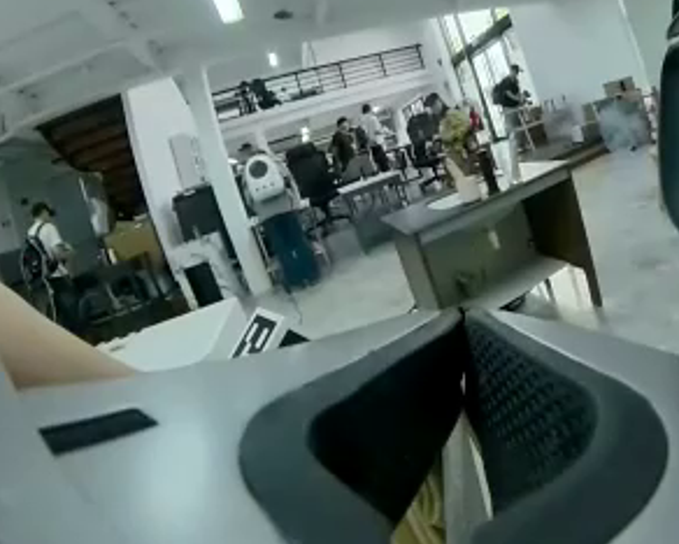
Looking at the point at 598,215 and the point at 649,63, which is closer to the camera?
the point at 598,215

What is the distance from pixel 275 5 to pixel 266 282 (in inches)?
114.81

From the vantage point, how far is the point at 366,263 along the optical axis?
3.60 m

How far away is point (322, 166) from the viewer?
4.00 meters

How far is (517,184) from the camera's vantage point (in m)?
1.22

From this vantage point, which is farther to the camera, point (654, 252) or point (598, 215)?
point (598, 215)

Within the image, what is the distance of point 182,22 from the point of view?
9.615ft

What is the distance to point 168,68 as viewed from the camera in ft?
11.40

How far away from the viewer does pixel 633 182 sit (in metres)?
2.33

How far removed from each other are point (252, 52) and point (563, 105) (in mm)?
4024

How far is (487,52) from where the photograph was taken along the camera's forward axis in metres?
3.54

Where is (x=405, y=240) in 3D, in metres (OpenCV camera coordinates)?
(0.248, -0.114, 1.362)

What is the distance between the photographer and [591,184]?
2.77m

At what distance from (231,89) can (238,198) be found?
5.038 ft

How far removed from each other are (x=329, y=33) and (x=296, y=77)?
0.78m

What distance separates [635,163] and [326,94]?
12.252 ft

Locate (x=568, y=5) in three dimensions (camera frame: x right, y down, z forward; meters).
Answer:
(2.727, -3.259, 2.860)

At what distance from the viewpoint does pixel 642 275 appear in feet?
4.52

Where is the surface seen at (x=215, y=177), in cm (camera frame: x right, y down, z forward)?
(-136.5, -92.9, 385.5)

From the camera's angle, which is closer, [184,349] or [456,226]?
[456,226]

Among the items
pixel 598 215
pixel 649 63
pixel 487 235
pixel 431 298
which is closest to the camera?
pixel 431 298

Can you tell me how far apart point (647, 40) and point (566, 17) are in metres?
1.14

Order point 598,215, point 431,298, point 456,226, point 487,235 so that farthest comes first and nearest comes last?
1. point 598,215
2. point 487,235
3. point 431,298
4. point 456,226
